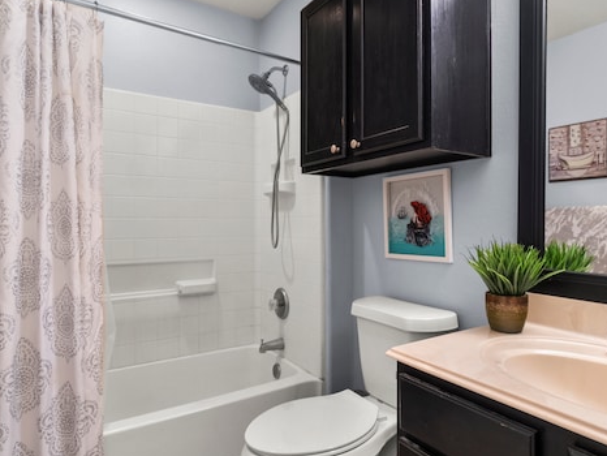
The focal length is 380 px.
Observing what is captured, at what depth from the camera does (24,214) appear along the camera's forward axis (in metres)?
1.30

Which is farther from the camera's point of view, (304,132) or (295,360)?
(295,360)

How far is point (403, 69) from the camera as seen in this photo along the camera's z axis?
46.2 inches

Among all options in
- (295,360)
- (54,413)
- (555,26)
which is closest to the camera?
(555,26)

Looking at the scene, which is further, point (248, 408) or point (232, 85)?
point (232, 85)

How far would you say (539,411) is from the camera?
0.65m

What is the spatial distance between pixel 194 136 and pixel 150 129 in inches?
10.3

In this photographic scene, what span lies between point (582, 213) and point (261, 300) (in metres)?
2.00

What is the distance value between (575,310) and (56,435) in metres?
1.70

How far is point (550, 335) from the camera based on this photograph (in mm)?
1043

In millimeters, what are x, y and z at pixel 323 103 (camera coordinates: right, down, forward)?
(89, -524, 1565)

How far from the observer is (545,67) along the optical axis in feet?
3.58

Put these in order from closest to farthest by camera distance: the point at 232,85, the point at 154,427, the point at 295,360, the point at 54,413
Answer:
the point at 54,413 → the point at 154,427 → the point at 295,360 → the point at 232,85

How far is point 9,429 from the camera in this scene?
4.07 ft

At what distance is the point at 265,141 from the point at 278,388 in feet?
5.08

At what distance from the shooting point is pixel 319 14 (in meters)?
1.59

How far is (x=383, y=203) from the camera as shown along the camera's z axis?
174 centimetres

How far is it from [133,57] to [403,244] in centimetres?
192

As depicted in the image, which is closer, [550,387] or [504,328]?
[550,387]

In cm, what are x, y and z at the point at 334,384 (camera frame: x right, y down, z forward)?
(16, 81, 194)

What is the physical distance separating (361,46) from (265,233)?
1483 mm

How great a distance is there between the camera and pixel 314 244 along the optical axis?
2003 millimetres

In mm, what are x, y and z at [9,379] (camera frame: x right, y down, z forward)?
(-918, 476, 1238)
